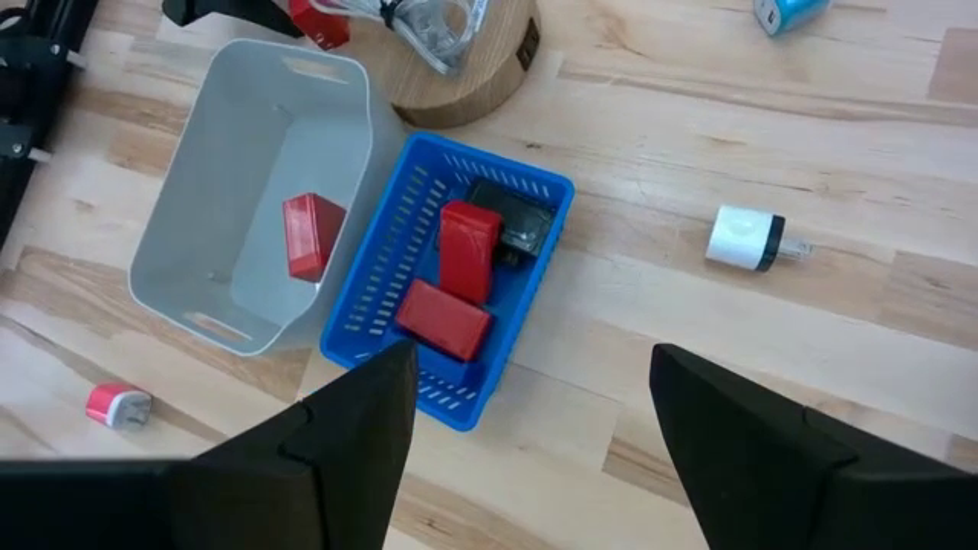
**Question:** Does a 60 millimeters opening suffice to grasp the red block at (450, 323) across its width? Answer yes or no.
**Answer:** yes

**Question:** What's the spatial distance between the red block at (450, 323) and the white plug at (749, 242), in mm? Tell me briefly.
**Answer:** It's about 183 millimeters.

